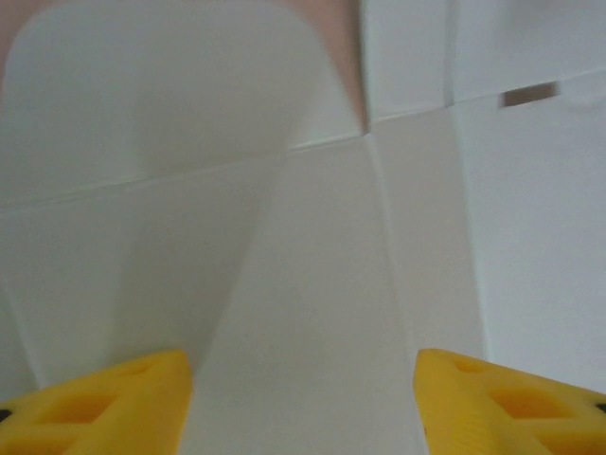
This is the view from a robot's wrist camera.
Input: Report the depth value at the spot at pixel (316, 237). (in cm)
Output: 11.3 centimeters.
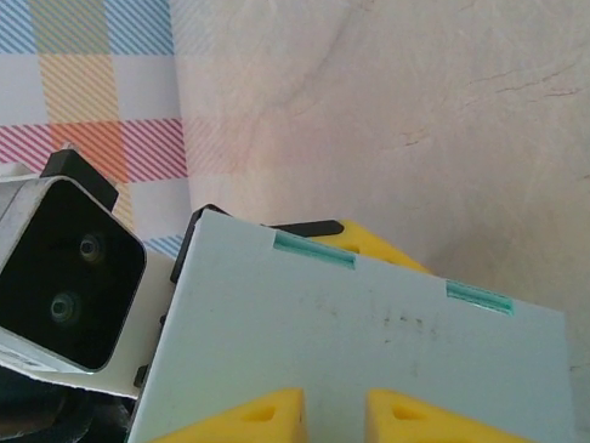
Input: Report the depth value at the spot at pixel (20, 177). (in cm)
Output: 13.1 centimeters.
